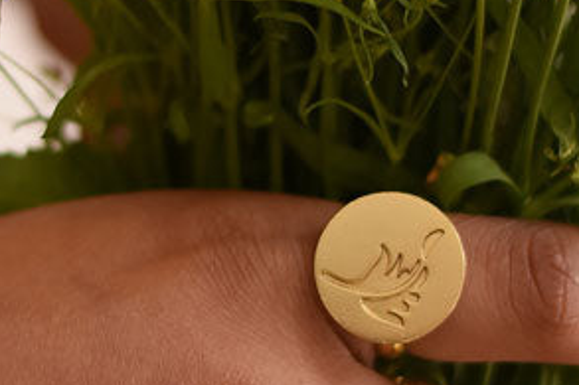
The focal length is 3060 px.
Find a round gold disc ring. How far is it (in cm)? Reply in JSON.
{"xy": [388, 267], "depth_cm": 45.0}
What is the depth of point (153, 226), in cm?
46.6
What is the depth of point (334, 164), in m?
0.46
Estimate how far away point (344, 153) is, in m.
0.46
